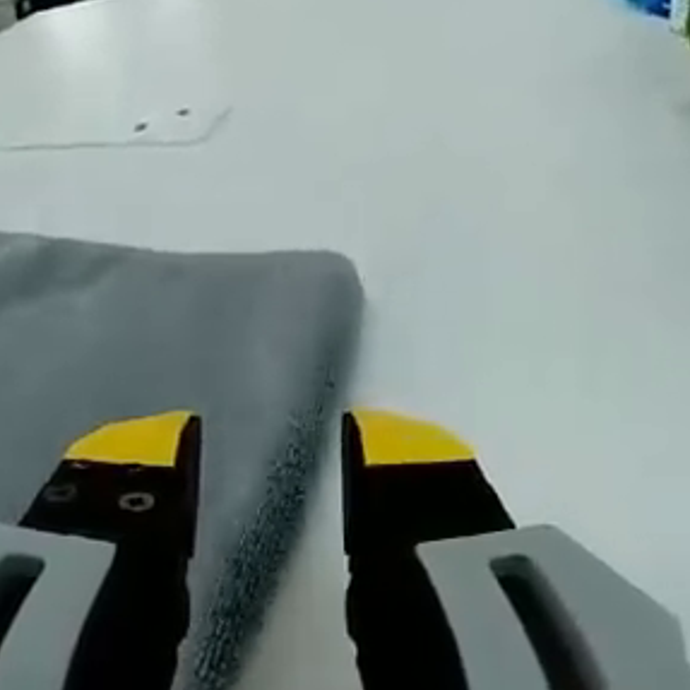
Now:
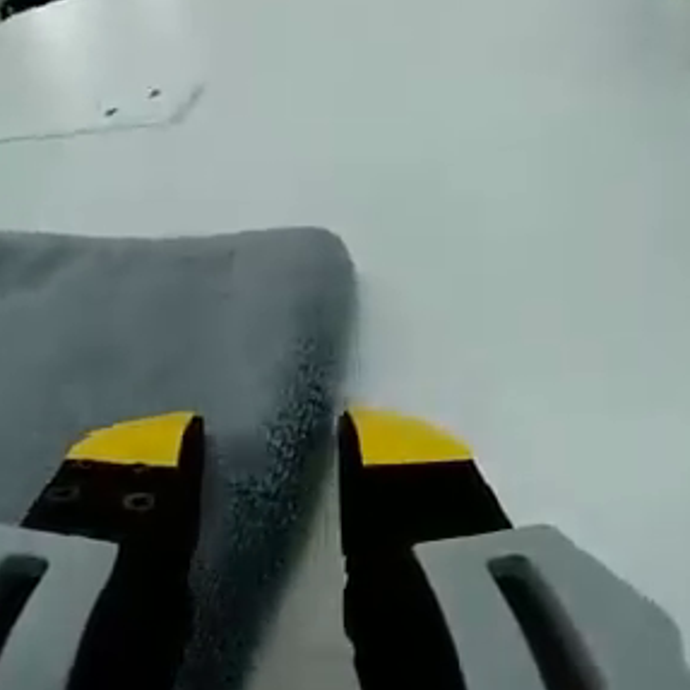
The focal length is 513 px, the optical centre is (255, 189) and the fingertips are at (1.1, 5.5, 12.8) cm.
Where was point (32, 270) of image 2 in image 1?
[79, 274]
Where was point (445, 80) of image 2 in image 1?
[452, 119]
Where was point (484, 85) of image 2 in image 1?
[486, 126]
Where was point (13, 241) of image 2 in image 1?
[51, 244]
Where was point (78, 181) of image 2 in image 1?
[104, 191]
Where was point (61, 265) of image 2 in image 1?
[100, 271]
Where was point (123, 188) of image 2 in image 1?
[158, 202]
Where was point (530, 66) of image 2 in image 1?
[529, 109]
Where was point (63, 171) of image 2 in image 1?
[98, 182]
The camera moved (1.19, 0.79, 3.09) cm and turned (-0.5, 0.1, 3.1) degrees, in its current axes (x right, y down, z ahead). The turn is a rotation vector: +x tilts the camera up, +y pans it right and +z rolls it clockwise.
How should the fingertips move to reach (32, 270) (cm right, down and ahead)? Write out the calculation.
Same point in image 1: (79, 274)
Lens distortion: too large to triangulate
Depth ≈ 20.8 cm
Right of the camera ≈ -9.8 cm
Down from the camera ≈ 3.6 cm
From the fingertips = (right, down, depth) − fingertips = (-9.8, 3.6, 20.8) − (1.1, 5.5, 12.8) = (-10.9, -1.9, 8.0) cm
Between the fingers? no
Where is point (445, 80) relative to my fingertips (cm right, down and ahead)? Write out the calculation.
Same point in image 1: (452, 119)
Lens distortion: noticeable, but triangulation still works here
Without the rotation = (452, 119) rotated by (0.5, -0.1, -3.1) degrees = (447, 104)
Disparity in y = 104 − 80 = 24 px
Pixels from centre = 104 − 189 = -85 px
Depth = (focal length × move down − pixels from centre × move ahead) / disparity = (513 × 0.79 − (-85) × 3.09) / 24 = (405.27 − (-262.65)) / 24 = 667.92 / 24 = 27.8 cm
Right of the camera ≈ 11.0 cm
Down from the camera ≈ -6.3 cm
From the fingertips = (right, down, depth) − fingertips = (11.0, -6.3, 27.8) − (1.1, 5.5, 12.8) = (9.9, -11.8, 15.0) cm
Between the fingers? no
